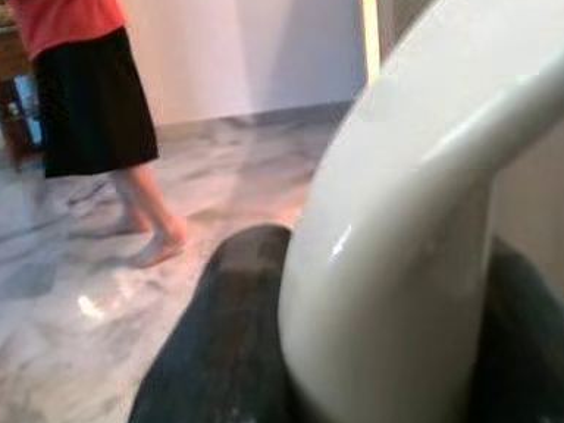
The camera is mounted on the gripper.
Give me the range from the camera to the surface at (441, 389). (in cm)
about 6.1 cm
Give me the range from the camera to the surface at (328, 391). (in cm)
about 5.9 cm
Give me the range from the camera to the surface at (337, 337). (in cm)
about 5.7 cm
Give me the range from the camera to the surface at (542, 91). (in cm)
about 6.8 cm
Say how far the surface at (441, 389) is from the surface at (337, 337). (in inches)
about 0.5 in
